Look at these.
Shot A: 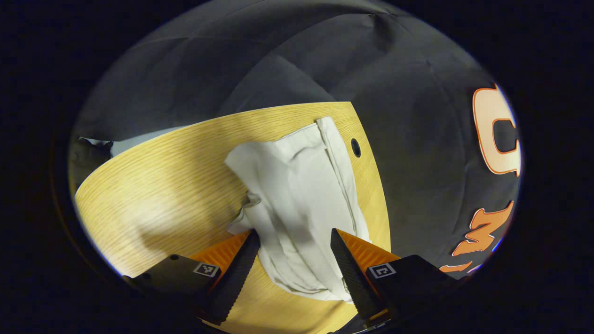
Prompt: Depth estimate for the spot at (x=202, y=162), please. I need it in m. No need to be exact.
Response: 0.13

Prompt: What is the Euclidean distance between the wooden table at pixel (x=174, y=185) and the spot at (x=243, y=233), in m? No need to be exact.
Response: 0.08

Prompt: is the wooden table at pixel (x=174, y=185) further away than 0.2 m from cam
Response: no

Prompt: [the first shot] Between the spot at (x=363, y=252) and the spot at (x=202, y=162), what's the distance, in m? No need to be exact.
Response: 0.17

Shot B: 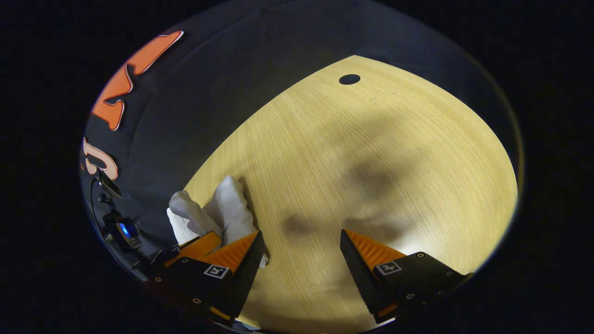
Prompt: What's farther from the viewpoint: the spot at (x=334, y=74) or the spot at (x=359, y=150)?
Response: spot at (x=334, y=74)

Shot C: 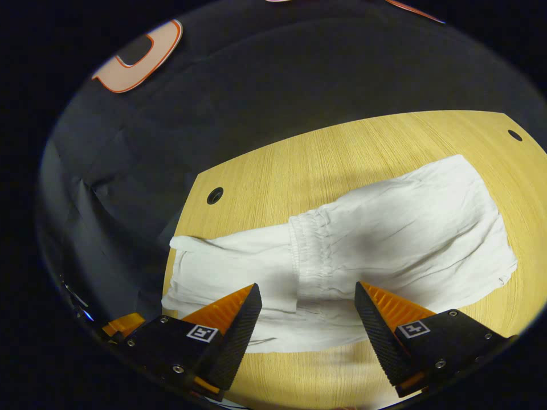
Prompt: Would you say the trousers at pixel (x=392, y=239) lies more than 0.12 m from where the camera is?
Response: yes

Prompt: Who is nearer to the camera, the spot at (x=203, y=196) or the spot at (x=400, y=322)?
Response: spot at (x=400, y=322)

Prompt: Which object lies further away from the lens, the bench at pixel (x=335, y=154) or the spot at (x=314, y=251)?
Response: bench at pixel (x=335, y=154)

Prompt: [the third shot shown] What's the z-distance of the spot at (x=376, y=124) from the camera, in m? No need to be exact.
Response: 0.35

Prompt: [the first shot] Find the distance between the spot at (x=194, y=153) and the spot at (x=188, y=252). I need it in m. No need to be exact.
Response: 0.11

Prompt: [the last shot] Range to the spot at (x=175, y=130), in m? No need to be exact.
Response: 0.39

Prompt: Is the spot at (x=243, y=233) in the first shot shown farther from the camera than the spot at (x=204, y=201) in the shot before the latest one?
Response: no

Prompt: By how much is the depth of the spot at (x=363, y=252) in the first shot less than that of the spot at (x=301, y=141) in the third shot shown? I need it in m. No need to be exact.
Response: 0.35

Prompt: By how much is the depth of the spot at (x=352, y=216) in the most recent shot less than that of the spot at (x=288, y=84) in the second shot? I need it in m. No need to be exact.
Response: 0.17

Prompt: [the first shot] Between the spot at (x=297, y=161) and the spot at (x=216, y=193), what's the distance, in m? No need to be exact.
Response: 0.12

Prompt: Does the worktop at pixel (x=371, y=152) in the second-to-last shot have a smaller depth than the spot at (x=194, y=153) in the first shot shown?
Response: no

